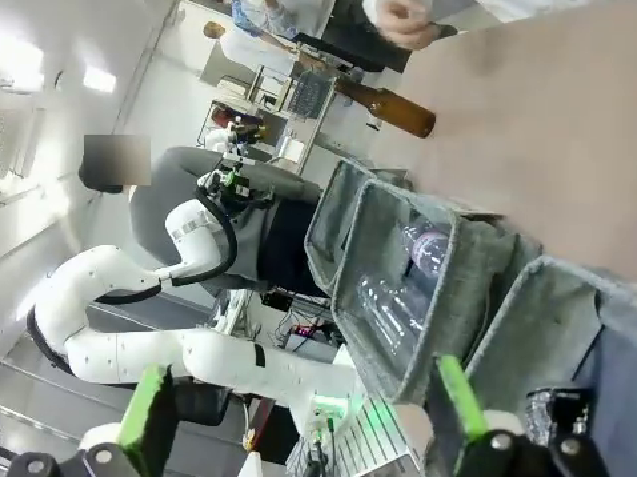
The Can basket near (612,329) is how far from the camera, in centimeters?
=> 33.8 cm
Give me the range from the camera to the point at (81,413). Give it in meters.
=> 3.788 m
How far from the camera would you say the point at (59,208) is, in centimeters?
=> 433.9 cm
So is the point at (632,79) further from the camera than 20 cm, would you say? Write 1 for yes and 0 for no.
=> 1
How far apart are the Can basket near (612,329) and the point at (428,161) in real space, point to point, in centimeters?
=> 52.4 cm
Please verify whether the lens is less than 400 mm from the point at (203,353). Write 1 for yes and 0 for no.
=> 0
